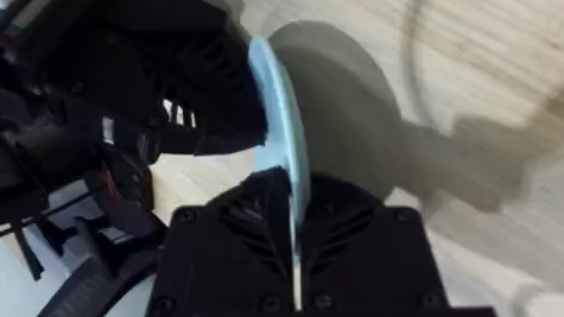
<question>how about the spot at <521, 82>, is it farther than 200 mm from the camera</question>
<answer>No</answer>
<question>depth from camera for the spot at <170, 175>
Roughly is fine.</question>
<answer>It's roughly 39 cm from the lens.</answer>
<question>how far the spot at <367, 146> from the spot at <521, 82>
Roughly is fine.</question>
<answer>Close to 8 cm.</answer>
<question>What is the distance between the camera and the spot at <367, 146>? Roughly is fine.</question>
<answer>Roughly 22 cm.</answer>
